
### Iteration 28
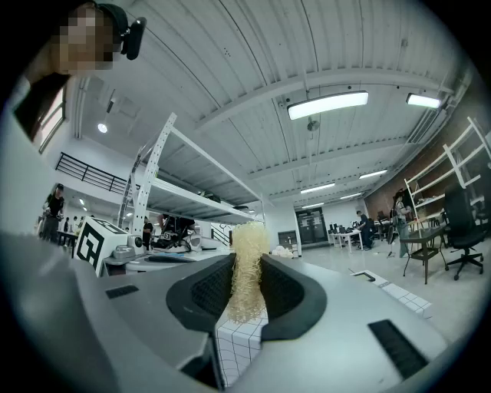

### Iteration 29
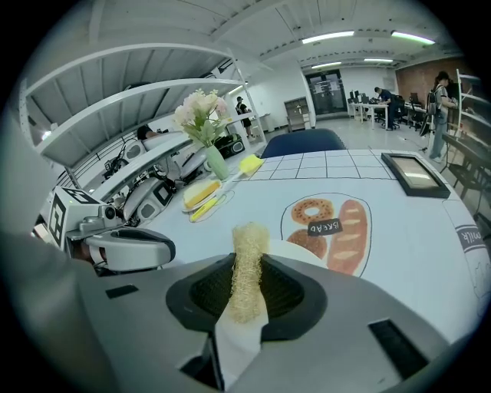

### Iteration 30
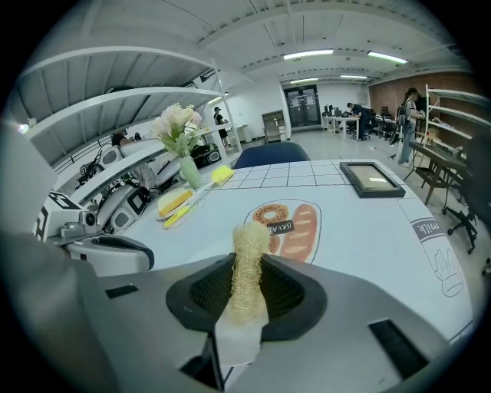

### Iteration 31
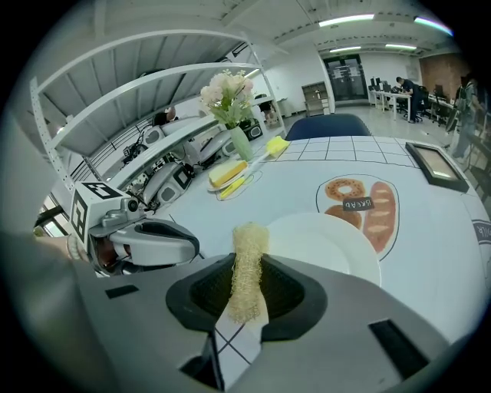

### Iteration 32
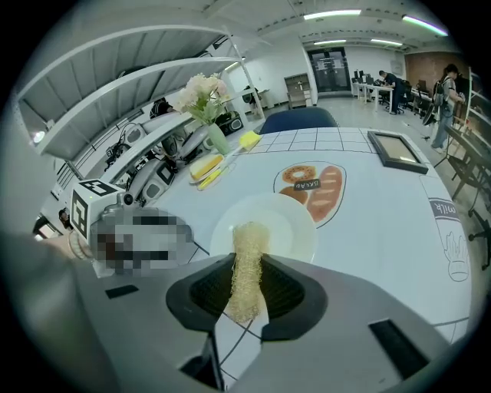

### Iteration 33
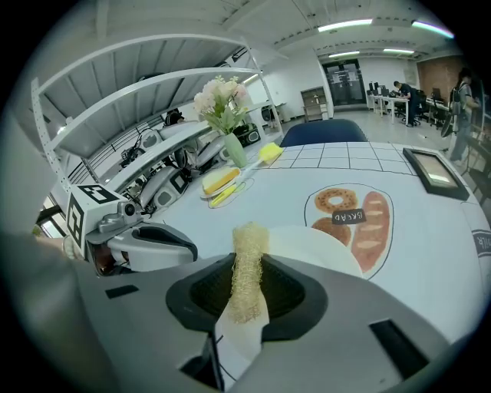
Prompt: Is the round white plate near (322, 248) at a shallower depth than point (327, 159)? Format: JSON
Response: {"answer": true}

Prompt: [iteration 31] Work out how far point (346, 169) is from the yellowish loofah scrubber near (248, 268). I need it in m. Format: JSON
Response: {"answer_m": 0.24}

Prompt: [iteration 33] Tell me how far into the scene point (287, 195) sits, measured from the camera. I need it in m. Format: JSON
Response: {"answer_m": 0.21}

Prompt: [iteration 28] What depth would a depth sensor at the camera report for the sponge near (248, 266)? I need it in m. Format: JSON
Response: {"answer_m": 0.09}

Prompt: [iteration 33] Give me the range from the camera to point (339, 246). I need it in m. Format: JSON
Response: {"answer_m": 0.10}

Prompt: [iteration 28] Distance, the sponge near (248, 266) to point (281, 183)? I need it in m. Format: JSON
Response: {"answer_m": 4.18}

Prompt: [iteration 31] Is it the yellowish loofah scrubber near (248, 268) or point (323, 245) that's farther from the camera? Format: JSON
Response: {"answer": "point (323, 245)"}

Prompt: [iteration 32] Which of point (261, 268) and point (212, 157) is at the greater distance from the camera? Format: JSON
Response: {"answer": "point (212, 157)"}

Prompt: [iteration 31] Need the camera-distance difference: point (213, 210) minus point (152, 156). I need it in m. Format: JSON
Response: {"answer_m": -0.23}

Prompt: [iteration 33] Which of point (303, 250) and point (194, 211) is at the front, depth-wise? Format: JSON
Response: {"answer": "point (303, 250)"}

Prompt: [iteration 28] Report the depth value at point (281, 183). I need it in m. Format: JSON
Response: {"answer_m": 4.06}

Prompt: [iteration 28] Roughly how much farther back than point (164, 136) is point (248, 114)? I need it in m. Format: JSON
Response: {"answer_m": 1.05}

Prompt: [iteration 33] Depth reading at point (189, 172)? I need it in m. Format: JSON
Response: {"answer_m": 1.08}

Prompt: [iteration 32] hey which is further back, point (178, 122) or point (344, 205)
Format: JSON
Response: {"answer": "point (178, 122)"}

